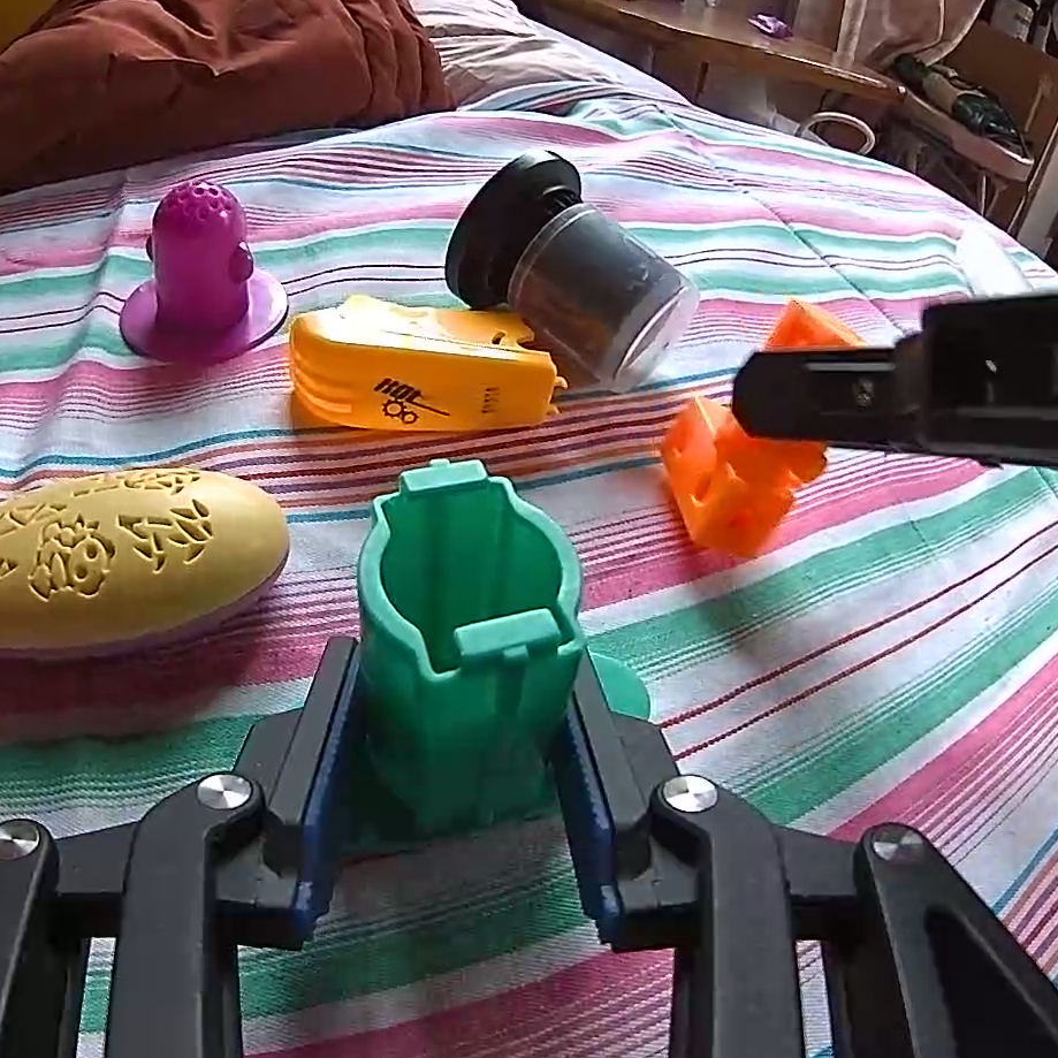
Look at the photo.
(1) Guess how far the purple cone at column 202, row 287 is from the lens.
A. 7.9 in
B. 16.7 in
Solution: A
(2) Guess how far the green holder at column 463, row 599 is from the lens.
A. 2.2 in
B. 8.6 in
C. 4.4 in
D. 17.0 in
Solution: C
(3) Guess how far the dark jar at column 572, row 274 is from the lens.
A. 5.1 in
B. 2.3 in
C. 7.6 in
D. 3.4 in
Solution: C
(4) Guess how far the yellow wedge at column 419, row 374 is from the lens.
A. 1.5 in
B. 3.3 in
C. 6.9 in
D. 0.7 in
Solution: C
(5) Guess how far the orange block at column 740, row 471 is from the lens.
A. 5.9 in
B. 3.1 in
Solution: A
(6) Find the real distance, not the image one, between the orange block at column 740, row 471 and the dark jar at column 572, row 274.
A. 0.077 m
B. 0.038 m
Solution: A
